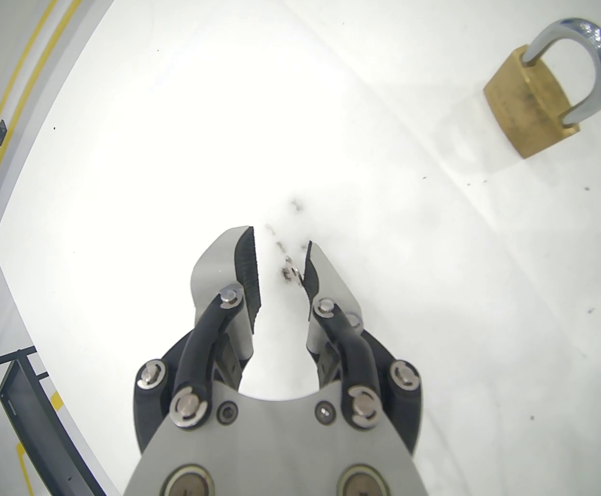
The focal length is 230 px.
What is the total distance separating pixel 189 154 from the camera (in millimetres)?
175

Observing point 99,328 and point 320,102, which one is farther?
point 99,328

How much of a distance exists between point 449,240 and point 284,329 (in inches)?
4.68

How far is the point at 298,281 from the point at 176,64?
0.200 m

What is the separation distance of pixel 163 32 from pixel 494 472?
0.409 m

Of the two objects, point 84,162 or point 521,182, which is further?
point 84,162

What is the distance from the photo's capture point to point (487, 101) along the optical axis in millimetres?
129

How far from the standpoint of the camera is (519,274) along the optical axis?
13.0cm

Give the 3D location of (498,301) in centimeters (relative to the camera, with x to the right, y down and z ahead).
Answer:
(11.3, 3.1, 13.2)

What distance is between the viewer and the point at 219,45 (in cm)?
16.4

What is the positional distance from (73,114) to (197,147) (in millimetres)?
170

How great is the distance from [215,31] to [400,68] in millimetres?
140

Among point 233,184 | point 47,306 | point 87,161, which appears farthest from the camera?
point 47,306

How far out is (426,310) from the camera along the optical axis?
141mm

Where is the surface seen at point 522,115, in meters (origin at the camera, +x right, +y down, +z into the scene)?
(0.109, -0.065, 0.110)

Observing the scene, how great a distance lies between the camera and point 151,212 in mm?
188

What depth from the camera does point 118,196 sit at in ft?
0.645

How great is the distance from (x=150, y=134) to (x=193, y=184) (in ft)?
0.211

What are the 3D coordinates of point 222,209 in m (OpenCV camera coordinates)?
(-0.059, -0.029, 0.171)

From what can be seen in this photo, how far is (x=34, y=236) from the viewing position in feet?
0.769

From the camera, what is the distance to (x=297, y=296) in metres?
0.160

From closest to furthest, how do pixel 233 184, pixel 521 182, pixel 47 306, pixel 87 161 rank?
pixel 521 182 < pixel 233 184 < pixel 87 161 < pixel 47 306

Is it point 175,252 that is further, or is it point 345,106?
point 175,252
